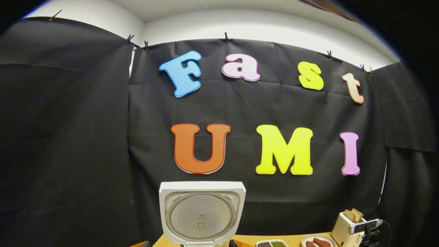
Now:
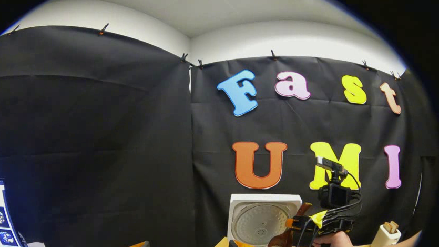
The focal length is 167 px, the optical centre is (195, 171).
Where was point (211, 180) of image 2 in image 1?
[148, 165]
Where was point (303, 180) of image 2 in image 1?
[249, 164]
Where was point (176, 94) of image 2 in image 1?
[114, 76]
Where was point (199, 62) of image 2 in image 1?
[145, 44]
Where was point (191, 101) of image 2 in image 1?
[129, 83]
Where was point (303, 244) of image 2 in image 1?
[254, 231]
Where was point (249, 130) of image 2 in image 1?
[190, 111]
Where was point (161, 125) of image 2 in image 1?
[93, 109]
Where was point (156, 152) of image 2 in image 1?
[88, 139]
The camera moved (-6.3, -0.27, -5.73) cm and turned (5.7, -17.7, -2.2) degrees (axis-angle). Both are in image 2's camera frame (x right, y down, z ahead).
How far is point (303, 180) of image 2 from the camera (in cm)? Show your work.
Same point in image 1: (249, 164)
Lens distortion: too large to triangulate
Depth by eye ≈ 74.0 cm
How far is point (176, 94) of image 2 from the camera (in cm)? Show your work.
Same point in image 1: (114, 76)
Lens distortion: too large to triangulate
Depth by eye ≈ 87.3 cm
